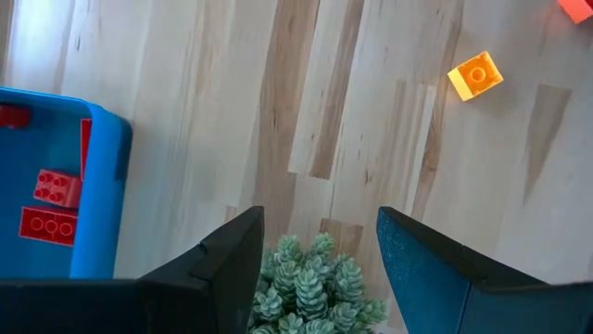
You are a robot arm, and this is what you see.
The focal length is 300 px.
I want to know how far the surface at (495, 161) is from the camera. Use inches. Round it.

12 in

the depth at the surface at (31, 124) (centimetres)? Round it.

33 cm

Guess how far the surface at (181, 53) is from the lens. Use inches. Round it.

13 in

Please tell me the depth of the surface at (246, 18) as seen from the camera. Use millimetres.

314 mm

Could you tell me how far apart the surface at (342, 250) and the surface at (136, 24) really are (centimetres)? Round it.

33 cm

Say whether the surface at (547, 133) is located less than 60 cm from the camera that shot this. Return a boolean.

True

